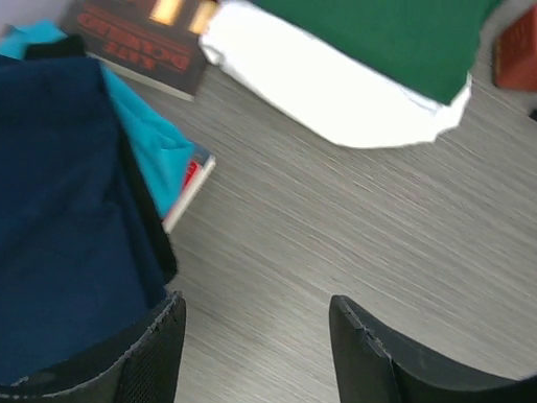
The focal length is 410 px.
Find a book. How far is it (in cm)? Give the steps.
Position in the image: (145, 39)
Endpoints: (62, 27), (200, 50)
Apparent size = √((200 − 62)² + (50 − 27)²) = 140 px
Physical size ≈ 12.1 cm
Distance from the camera = focal length × physical size ÷ apparent size = 410 × 12.1 ÷ 140 = 35.4 cm
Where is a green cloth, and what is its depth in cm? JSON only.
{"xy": [419, 42], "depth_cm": 34.1}
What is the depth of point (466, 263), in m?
0.388
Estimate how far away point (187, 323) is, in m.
0.366
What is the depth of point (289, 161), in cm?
38.5
